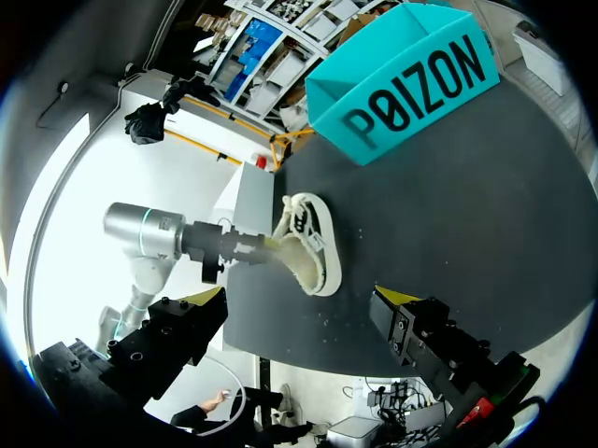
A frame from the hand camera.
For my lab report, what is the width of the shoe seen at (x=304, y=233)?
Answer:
About 124mm.
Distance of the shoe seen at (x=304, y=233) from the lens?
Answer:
About 384mm.
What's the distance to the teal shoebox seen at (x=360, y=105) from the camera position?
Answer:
About 277mm.
